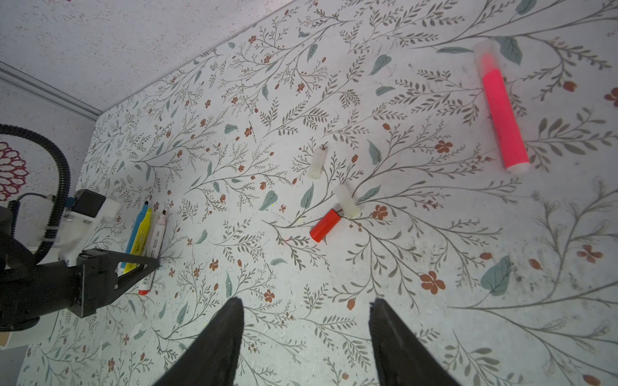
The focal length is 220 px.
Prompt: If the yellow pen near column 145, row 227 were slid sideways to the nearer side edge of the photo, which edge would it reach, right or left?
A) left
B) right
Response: A

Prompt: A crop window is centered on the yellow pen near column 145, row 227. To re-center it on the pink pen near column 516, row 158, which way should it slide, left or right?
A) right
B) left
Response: A

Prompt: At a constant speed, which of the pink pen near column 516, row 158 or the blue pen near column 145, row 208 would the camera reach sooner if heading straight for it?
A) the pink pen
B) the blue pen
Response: A

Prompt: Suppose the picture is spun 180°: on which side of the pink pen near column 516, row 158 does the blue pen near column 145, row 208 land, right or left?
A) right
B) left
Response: A

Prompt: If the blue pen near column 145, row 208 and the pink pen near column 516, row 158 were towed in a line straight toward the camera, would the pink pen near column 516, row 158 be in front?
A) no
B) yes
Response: B

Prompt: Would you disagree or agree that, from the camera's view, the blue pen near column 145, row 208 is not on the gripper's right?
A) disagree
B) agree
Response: B

